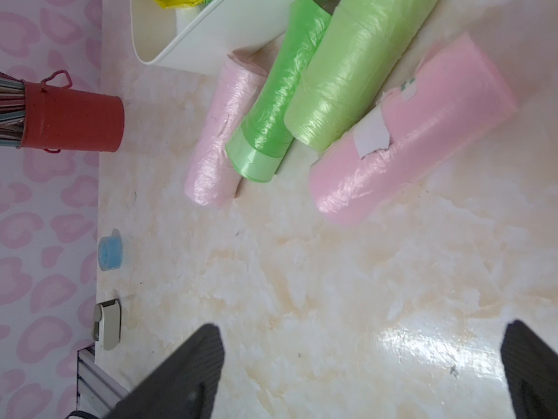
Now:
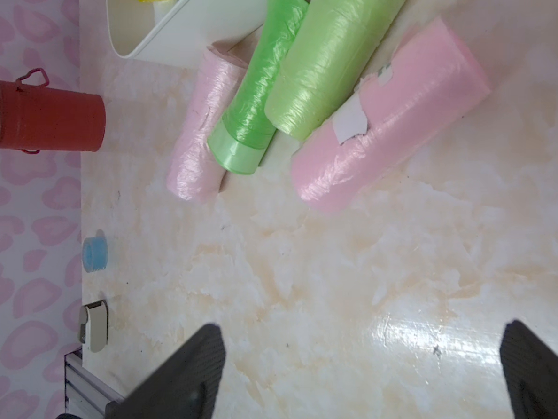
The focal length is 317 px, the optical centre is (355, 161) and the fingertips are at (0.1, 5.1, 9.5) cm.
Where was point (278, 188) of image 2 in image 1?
[294, 197]
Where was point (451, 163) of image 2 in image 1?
[473, 179]
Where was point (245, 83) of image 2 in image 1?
[265, 91]
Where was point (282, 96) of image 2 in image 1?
[303, 107]
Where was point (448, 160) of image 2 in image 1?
[470, 176]
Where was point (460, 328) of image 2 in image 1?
[479, 349]
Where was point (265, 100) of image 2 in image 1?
[284, 110]
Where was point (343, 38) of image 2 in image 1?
[365, 51]
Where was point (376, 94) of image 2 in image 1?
[399, 109]
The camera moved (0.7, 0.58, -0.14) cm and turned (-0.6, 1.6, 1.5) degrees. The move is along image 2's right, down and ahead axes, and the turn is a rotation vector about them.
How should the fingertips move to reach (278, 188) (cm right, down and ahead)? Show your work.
In image 1: (294, 197)
Lens distortion: small
Corrected for the turn = (294, 197) rotated by (0.6, -1.6, -1.5) degrees = (286, 196)
Shift in x = 286 − 278 = 8 px, too small to triangulate
Estimated depth ≈ 29.1 cm
Right of the camera = (x − centre x) × depth / focal length = (278 − 355) × 29.1 / 317 = -7.1 cm
Down from the camera = (y − centre y) × depth / focal length = (188 − 161) × 29.1 / 317 = 2.5 cm
From the fingertips = (right, down, depth) − fingertips = (-7.1, 2.5, 29.1) − (0.1, 5.1, 9.5) = (-7.2, -2.6, 19.6) cm
If I closed now, would that point be between the fingertips? no
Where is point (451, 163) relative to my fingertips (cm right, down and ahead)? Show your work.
In image 1: (473, 179)
Lens distortion: small
Corrected for the turn = (473, 179) rotated by (0.6, -1.6, -1.5) degrees = (463, 173)
Shift in x = 463 − 451 = 12 px
Pixels from centre = 463 − 355 = 108 px
Depth = (focal length × move right − pixels from centre × move ahead) / shift = (317 × 0.7 − 108 × (-0.14)) / 12 = (221.9 − (-15.12)) / 12 = 237.02 / 12 = 19.8 cm
Right of the camera = (x − centre x) × depth / focal length = (451 − 355) × 19.8 / 317 = 6.0 cm
Down from the camera = (y − centre y) × depth / focal length = (163 − 161) × 19.8 / 317 = 0.1 cm
From the fingertips = (right, down, depth) − fingertips = (6.0, 0.1, 19.8) − (0.1, 5.1, 9.5) = (5.9, -5.0, 10.3) cm
If I closed now, would that point be between the fingertips? no
